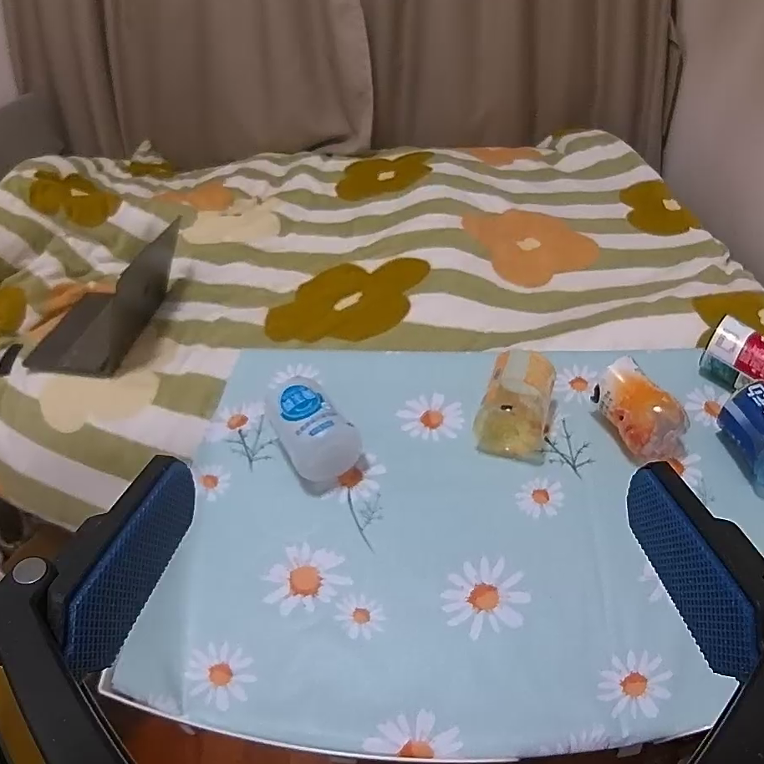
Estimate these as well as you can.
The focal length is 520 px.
**If a printed copy of the photo were rotated by 180 degrees once, where would the yellow bottle at (514, 415) be, right or left?**
Left

**If this photo were printed on thin paper and viewed through the back against a light, would the yellow bottle at (514, 415) appear to the right or left of the orange bottle at (641, 418)?**
Right

**For a viewer looking at a mirror reflection of this photo, which item sits on the right-hand side, the red bottle at (748, 355) or the white bottle at (318, 430)?**
The white bottle

**Hit the orange bottle at (641, 418) sideways toward the nearest side edge of the frame. Which way is that, right or left?**
Right

**Turn the photo upside down with a half-turn. Is the white bottle at (318, 430) then to the left or right of the red bottle at (748, 355)?**
Right

